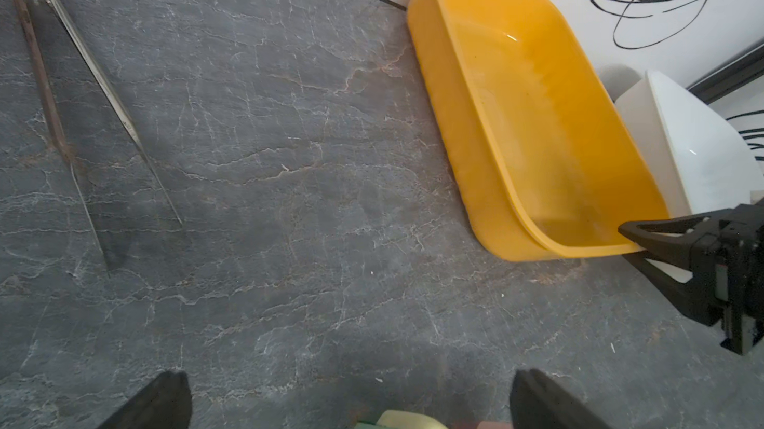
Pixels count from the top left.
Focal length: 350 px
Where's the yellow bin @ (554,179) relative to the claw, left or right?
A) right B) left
A) right
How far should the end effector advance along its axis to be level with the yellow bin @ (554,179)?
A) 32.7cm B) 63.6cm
A) 32.7cm
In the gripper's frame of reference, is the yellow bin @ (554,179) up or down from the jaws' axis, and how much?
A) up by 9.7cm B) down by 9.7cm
B) down by 9.7cm
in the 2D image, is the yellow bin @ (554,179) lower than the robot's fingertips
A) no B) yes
A) no
